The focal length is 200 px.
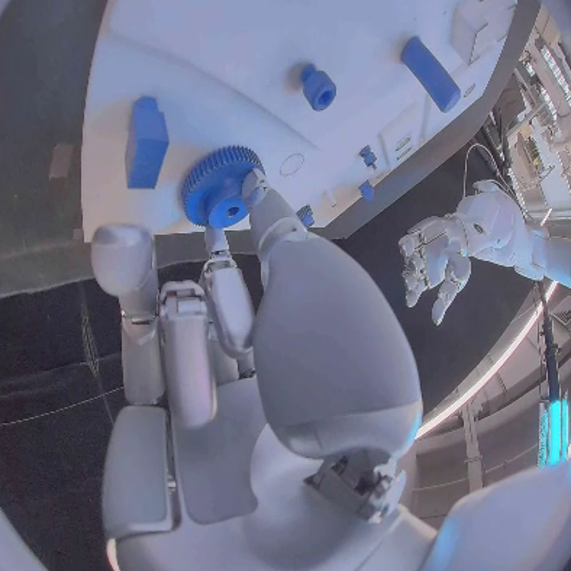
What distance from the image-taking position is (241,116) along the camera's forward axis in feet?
0.281

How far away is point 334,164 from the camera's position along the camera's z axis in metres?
0.183

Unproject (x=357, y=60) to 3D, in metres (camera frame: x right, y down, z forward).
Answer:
(0.041, -0.095, 0.073)

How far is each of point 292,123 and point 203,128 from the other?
53 millimetres

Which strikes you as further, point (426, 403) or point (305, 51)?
point (426, 403)

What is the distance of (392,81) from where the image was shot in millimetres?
98

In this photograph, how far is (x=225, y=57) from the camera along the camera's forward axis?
5.2cm

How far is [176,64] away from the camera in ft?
0.152

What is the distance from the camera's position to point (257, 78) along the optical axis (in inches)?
2.65

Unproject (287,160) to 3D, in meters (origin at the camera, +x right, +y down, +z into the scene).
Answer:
(0.003, -0.078, 0.140)

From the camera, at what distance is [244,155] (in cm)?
10.3

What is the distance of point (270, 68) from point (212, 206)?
0.071m

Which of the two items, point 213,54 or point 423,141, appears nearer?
point 213,54

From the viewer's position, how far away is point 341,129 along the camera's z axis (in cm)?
13.0

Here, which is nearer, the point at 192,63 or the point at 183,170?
the point at 192,63

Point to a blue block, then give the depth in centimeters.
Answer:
[145,141], 4.6 centimeters
